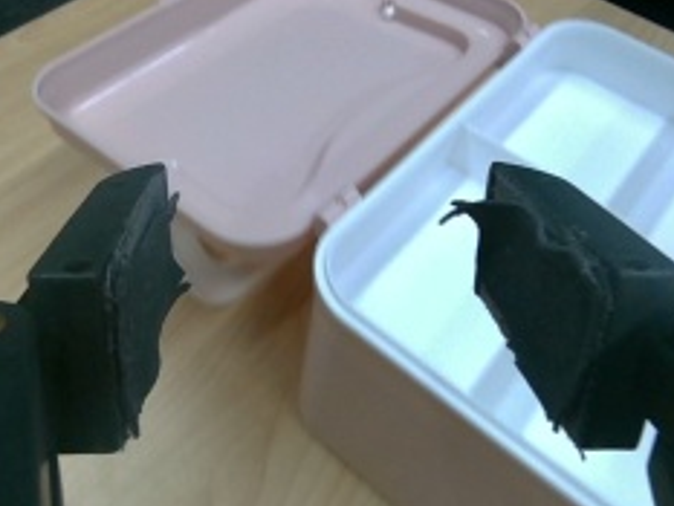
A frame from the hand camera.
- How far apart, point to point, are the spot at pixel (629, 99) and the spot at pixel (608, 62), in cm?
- That's roughly 2.1 cm.
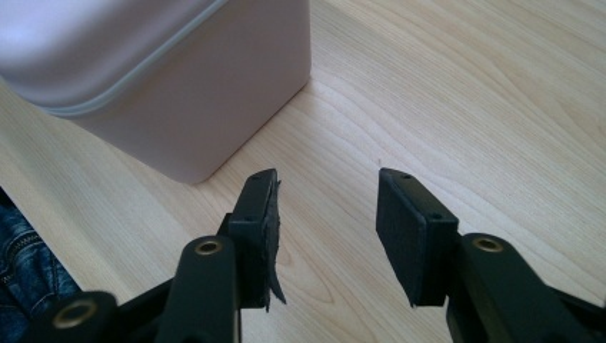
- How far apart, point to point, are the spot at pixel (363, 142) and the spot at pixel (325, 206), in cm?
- That's roughly 6.0 cm.
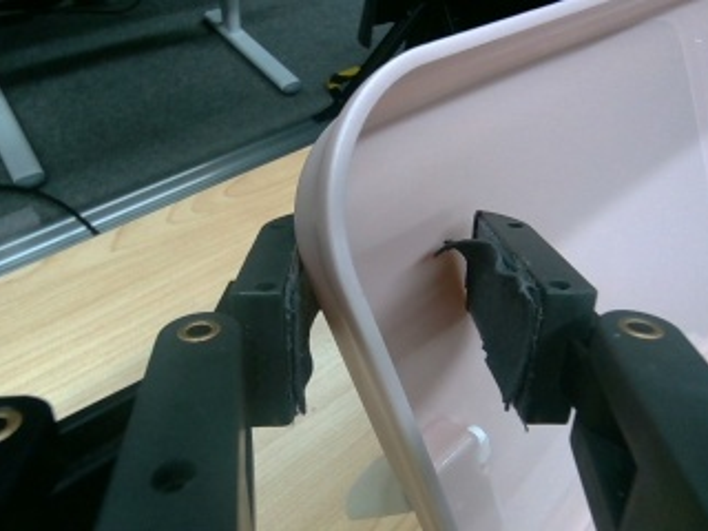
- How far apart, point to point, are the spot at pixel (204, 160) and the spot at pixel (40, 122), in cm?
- That's roughly 46.6 cm.
